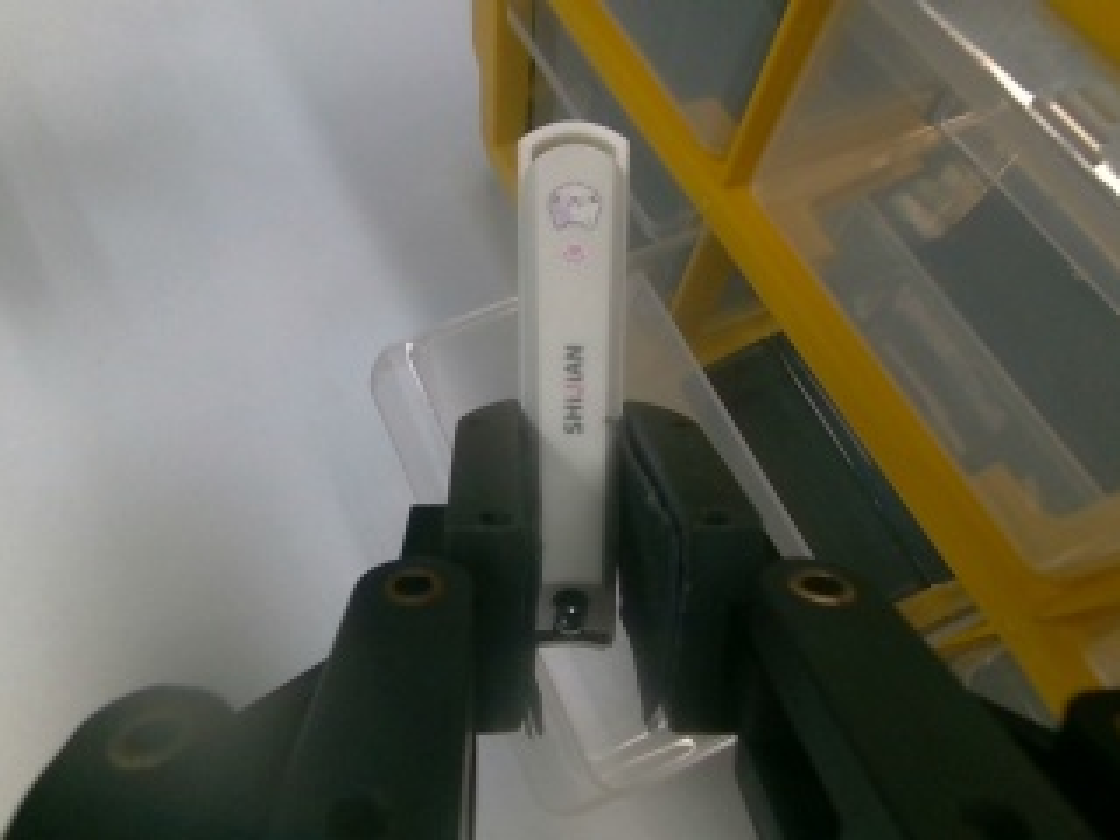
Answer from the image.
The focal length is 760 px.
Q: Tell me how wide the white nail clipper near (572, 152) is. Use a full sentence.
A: A grasp on the white nail clipper near (572, 152) requires a jaw opening of about 0.011 meters.
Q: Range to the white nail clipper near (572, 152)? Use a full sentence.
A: From the lens, the white nail clipper near (572, 152) is about 0.083 meters away.
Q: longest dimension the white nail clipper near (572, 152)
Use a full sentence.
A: The length of the white nail clipper near (572, 152) is about 0.059 meters.
